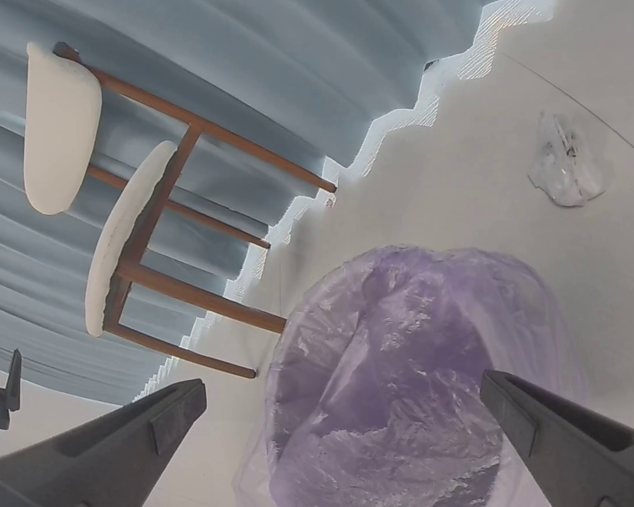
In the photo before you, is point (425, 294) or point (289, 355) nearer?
point (425, 294)

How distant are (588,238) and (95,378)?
267.5cm

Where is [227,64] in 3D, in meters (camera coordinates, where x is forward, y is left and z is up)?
(0.537, 0.190, 0.380)

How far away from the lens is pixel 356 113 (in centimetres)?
68.7

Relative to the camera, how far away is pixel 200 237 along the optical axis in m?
0.974

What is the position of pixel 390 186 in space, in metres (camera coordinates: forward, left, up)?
(0.610, -0.154, 0.141)

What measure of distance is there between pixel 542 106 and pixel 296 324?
478 mm

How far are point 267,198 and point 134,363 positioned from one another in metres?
1.527

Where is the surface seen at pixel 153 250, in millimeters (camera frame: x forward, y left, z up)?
(938, 544, 6)

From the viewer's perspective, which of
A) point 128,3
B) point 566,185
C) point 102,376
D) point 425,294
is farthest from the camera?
point 102,376

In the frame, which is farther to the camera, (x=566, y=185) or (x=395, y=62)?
(x=395, y=62)

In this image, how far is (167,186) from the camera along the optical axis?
59.7 centimetres

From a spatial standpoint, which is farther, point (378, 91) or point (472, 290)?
point (378, 91)

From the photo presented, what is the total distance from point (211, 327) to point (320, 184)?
0.819m

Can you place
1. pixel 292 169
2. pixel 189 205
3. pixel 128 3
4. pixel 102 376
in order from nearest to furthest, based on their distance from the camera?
pixel 128 3 < pixel 292 169 < pixel 189 205 < pixel 102 376

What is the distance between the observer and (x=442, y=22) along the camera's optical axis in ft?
1.485

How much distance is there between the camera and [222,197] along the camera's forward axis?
875 millimetres

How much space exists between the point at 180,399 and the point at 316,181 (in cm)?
72.7

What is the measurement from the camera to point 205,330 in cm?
130.6

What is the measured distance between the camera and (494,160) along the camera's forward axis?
16.24 inches

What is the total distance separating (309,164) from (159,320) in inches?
40.19

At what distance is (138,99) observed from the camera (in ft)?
1.780

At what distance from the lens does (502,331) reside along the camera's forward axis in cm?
13.4
